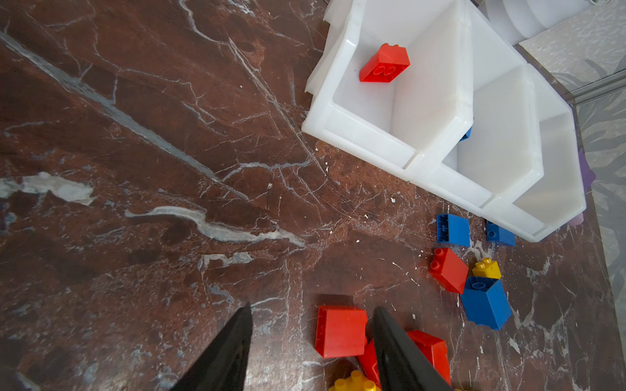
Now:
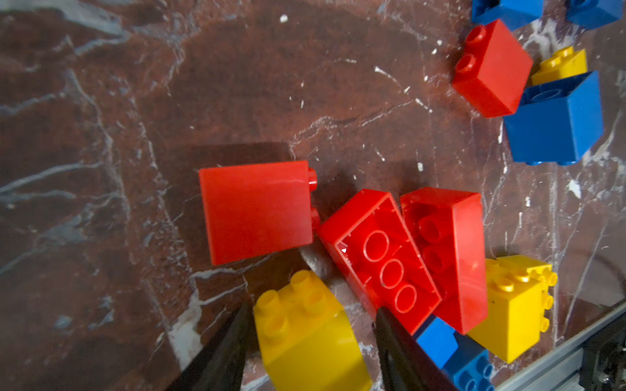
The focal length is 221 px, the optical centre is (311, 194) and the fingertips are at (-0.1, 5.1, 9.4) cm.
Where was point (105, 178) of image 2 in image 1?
[283, 304]
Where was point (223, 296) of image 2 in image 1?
[313, 379]
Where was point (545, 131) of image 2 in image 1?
[479, 307]
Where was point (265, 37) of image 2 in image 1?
[350, 248]
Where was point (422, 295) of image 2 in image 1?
out of view
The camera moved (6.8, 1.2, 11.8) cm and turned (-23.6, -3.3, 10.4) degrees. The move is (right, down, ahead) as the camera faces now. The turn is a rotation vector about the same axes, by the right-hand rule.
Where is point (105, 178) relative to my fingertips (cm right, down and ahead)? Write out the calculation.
Match in image 1: (283, 304)
Lens distortion: small
Corrected for the turn = (283, 304) rotated by (23.6, 3.3, -10.4) degrees = (309, 207)
Parallax in x = 309 - 105 = 204 px
Pixels from centre = 309 - 311 = -2 px
Depth = (focal length × move right - pixels from centre × move ahead) / parallax = (221 × 6.8 - (-2) × 11.8) / 204 = (1502.8 - (-23.6)) / 204 = 1526.4 / 204 = 7.5 cm
Right of the camera = (x - centre x) × depth / focal length = (105 - 311) × 7.5 / 221 = -7.0 cm
Down from the camera = (y - centre y) × depth / focal length = (178 - 194) × 7.5 / 221 = -0.5 cm
Offset = (right, down, depth) - fingertips = (-7.0, -0.5, 7.5) - (-0.1, 5.1, 9.4) = (-6.9, -5.6, -1.9) cm
Between the fingers? no
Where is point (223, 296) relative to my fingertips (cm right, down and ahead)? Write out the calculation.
Match in image 1: (313, 379)
Lens distortion: small
Corrected for the turn = (313, 379) rotated by (23.6, 3.3, -10.4) degrees = (344, 256)
Parallax in x = 344 - 223 = 121 px
Pixels from centre = 344 - 311 = 33 px
Depth = (focal length × move right - pixels from centre × move ahead) / parallax = (221 × 6.8 - 33 × 11.8) / 121 = (1502.8 - 389.4) / 121 = 1113.4 / 121 = 9.2 cm
Right of the camera ≈ -3.7 cm
Down from the camera ≈ 4.0 cm
Offset = (right, down, depth) - fingertips = (-3.7, 4.0, 9.2) - (-0.1, 5.1, 9.4) = (-3.6, -1.1, -0.2) cm
Between the fingers? maybe
